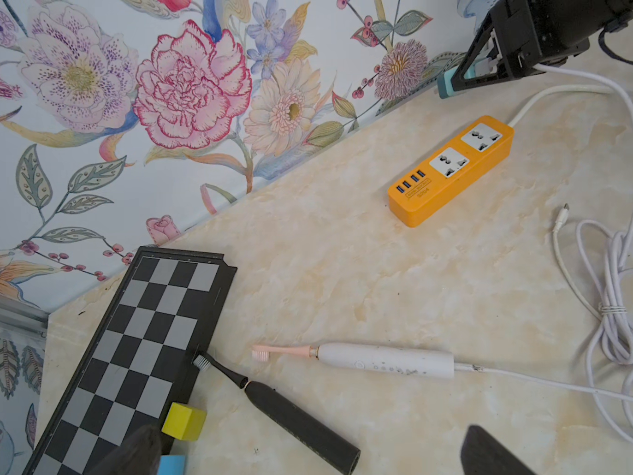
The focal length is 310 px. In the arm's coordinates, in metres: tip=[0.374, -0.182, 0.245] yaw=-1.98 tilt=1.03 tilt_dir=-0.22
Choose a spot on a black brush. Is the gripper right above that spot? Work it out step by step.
Black brush: pixel (300, 431)
Spot straight below the gripper: (387, 459)
Gap right in the image ≈ -0.078 m
Gap up in the image ≈ 0.022 m
Image right, in the arm's axes = (cos(yaw), sin(yaw)) = (cos(-1.98), sin(-1.98)) = (-0.398, -0.917)
Image up, in the arm's axes = (-sin(yaw), cos(yaw)) = (0.917, -0.398)
Move = gap right × image right + gap up × image up = -0.078 × (-0.398, -0.917) + 0.022 × (0.917, -0.398) = (0.051, 0.063) m
Target = tip + move = (0.374, -0.182) + (0.051, 0.063) = (0.425, -0.119) m
Length of the move = √(0.051² + 0.063²) = 0.081 m
Lined up (within 0.02 m)? 0.081 ≥ 0.02, so no
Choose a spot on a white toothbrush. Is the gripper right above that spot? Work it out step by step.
White toothbrush: pixel (386, 360)
Spot straight below the gripper: (387, 459)
Gap right in the image ≈ 0.010 m
Gap up in the image ≈ 0.080 m
Image right, in the arm's axes = (cos(yaw), sin(yaw)) = (cos(-1.98), sin(-1.98)) = (-0.398, -0.917)
Image up, in the arm's axes = (-sin(yaw), cos(yaw)) = (0.917, -0.398)
Move = gap right × image right + gap up × image up = 0.010 × (-0.398, -0.917) + 0.080 × (0.917, -0.398) = (0.069, -0.041) m
Target = tip + move = (0.374, -0.182) + (0.069, -0.041) = (0.443, -0.223) m
Length of the move = √(0.069² + (-0.041)²) = 0.080 m
Lined up (within 0.02 m)? 0.080 ≥ 0.02, so no
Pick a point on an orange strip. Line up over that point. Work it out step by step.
Orange strip: pixel (448, 172)
Spot straight below the gripper: (387, 459)
Gap right in the image ≈ 0.109 m
Gap up in the image ≈ 0.278 m
Image right, in the arm's axes = (cos(yaw), sin(yaw)) = (cos(-1.98), sin(-1.98)) = (-0.398, -0.917)
Image up, in the arm's axes = (-sin(yaw), cos(yaw)) = (0.917, -0.398)
Move = gap right × image right + gap up × image up = 0.109 × (-0.398, -0.917) + 0.278 × (0.917, -0.398) = (0.212, -0.211) m
Target = tip + move = (0.374, -0.182) + (0.212, -0.211) = (0.586, -0.393) m
Length of the move = √(0.212² + (-0.211)²) = 0.299 m
Lined up already (within 0.02 m)? 0.299 ≥ 0.02, so no
